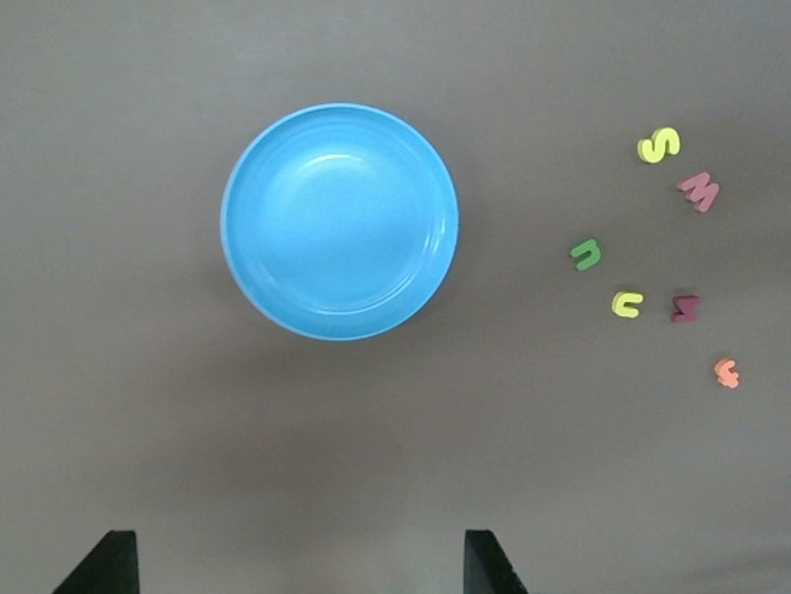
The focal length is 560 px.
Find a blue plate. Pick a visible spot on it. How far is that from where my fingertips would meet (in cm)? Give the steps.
Where the fingertips would meet: at (302, 542), depth ≈ 16.4 cm
Blue plate: at (341, 201), depth ≈ 47.3 cm
Forward = object depth - fingertip depth = 47.3 - 16.4 = 30.9 cm
Right of the fingertips ≈ 1.3 cm
Down from the fingertips ≈ -17.4 cm
Total distance = sqrt(forward^2 + right^2 + down^2) = sqrt(30.9^2 + 1.3^2 + (-17.4)^2) = 35.5 cm
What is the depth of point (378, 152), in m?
0.459
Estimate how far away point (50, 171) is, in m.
0.461
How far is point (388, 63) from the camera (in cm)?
44.5
